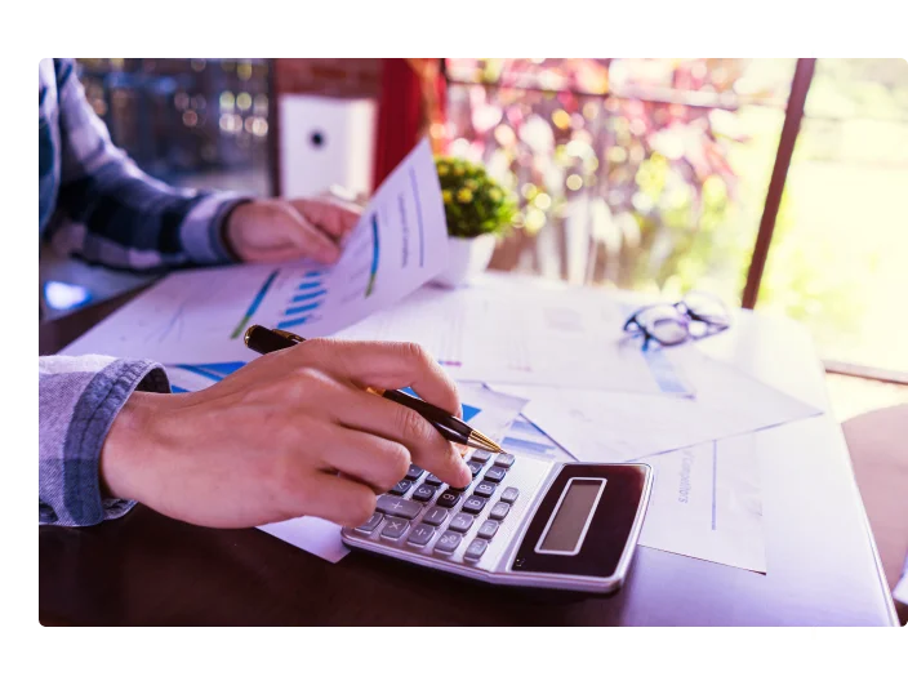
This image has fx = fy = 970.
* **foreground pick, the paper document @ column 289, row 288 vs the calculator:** the calculator
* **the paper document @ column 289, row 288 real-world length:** 26 cm
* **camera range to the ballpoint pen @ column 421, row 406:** 43 cm
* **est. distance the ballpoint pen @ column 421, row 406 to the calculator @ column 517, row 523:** 7 cm
